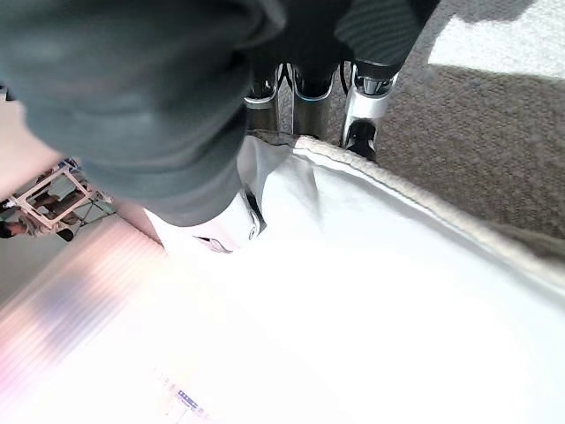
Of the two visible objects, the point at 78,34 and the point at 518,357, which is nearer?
the point at 78,34

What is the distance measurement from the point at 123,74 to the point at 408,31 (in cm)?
8.4

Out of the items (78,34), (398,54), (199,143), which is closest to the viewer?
(78,34)

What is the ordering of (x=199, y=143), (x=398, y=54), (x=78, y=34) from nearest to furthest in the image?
(x=78, y=34)
(x=199, y=143)
(x=398, y=54)

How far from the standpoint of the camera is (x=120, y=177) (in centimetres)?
7.4

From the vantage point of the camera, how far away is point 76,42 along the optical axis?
4.3 cm

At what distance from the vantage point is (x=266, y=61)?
9.8 centimetres

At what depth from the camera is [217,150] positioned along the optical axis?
73 mm

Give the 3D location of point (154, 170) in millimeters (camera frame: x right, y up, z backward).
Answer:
(-29, 14, -71)

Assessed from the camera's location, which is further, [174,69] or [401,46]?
[401,46]

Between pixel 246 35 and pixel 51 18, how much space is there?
0.112ft

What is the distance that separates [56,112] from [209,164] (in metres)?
0.03

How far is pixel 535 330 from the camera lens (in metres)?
0.09

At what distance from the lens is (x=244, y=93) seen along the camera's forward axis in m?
0.07

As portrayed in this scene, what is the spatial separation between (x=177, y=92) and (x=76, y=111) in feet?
0.07

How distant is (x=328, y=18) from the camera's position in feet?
0.27

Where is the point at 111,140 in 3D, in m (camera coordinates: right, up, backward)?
(-0.034, 0.018, -0.061)

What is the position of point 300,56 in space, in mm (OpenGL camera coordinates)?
(11, 58, -96)

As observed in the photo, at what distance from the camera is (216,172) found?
0.08m

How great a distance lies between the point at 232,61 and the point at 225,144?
0.02m

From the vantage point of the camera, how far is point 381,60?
0.303 feet
